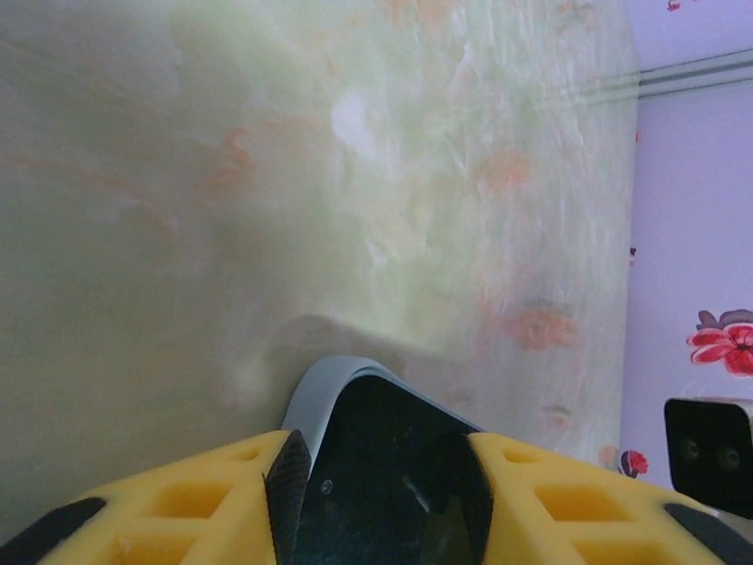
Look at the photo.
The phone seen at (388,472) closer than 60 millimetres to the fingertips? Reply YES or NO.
YES
